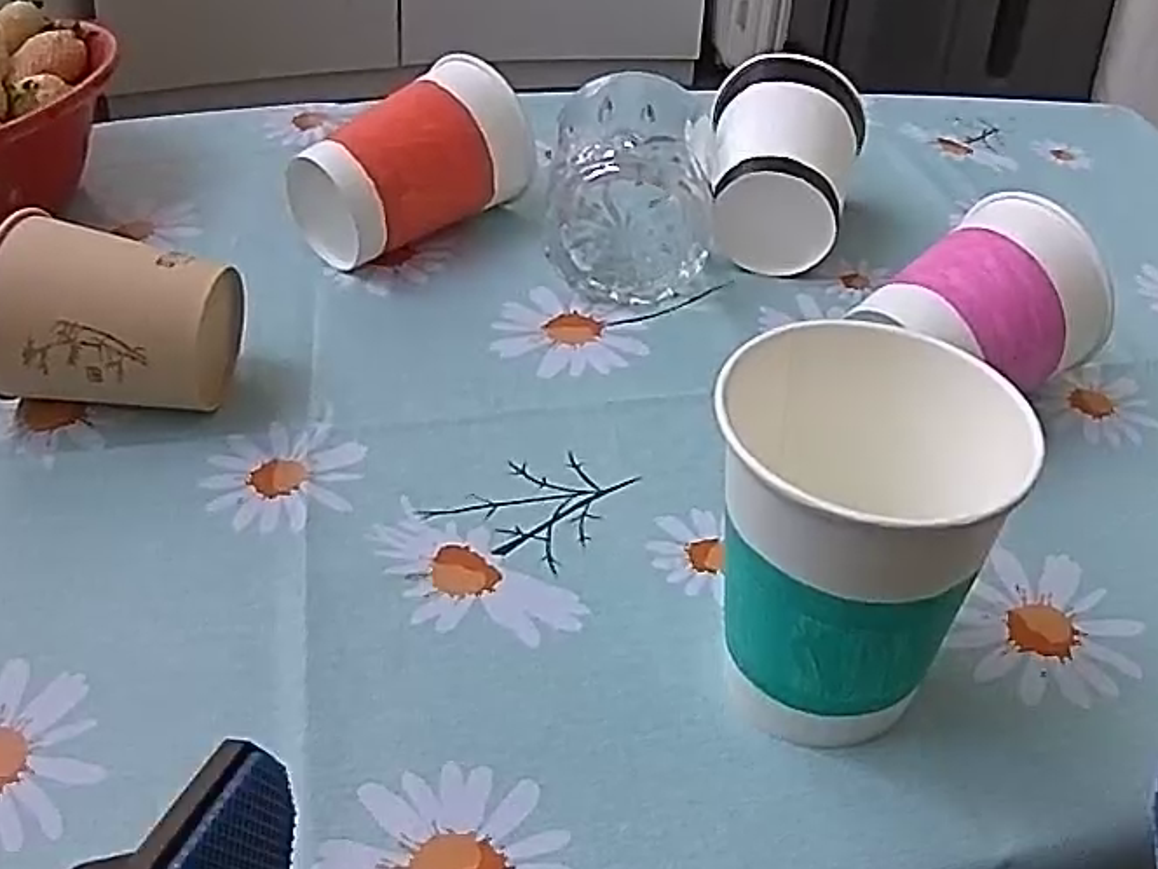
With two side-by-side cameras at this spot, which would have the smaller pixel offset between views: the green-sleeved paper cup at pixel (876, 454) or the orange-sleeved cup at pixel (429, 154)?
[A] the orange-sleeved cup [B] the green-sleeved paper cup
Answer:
A
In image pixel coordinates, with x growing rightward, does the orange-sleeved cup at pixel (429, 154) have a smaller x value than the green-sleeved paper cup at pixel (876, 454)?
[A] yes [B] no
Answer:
A
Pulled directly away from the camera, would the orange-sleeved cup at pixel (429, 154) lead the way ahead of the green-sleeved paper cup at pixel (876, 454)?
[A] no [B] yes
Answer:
B
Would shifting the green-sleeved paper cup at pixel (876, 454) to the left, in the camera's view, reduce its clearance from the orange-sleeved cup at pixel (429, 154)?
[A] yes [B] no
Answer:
A
